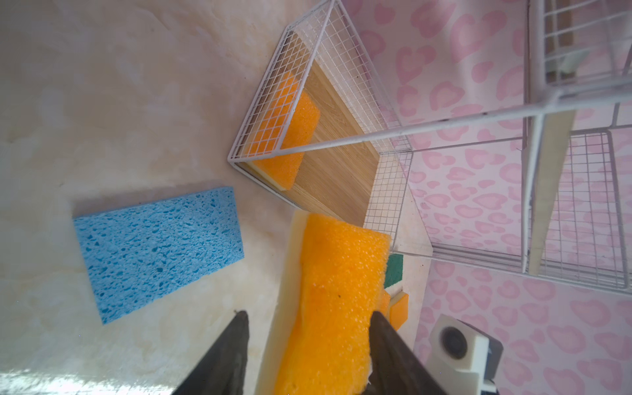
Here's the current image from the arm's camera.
Q1. To touch the blue sponge seen at x=150, y=247 and then the orange sponge seen at x=277, y=169, should the gripper travel to the right or left?
A1. right

Q2. Compared with panning right, does panning the camera left carry less or more chance of the blue sponge seen at x=150, y=247 blocking the middle of the view?
A2. more

